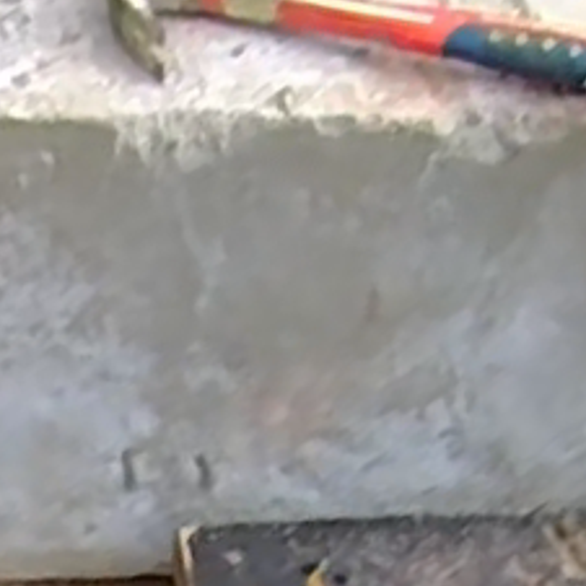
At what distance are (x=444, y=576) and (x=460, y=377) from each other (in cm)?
10.4

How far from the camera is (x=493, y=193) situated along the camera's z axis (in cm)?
73.0

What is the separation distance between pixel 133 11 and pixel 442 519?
318 millimetres

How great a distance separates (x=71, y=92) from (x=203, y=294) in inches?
4.67

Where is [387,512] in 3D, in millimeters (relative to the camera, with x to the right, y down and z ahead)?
(52, 121, 833)

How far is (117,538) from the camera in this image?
2.675 feet

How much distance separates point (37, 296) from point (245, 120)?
0.130 metres

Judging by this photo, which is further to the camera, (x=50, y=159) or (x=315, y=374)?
(x=315, y=374)

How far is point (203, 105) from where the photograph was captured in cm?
68.4

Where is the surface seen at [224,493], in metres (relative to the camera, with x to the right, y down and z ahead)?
(-0.037, 0.108, 0.803)

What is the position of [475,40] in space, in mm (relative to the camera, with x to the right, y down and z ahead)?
(81, -112, 695)

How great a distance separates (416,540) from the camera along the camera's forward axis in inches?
31.56

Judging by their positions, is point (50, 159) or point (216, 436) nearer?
point (50, 159)

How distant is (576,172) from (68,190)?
23.8 cm

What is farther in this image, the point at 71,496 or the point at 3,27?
the point at 71,496

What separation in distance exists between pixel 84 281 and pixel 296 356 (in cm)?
11.9

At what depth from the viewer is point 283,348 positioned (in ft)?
2.482

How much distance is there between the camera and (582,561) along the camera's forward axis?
811mm

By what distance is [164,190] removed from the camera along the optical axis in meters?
0.693

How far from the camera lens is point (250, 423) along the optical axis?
779 millimetres

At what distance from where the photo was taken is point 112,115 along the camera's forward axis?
66.2 cm
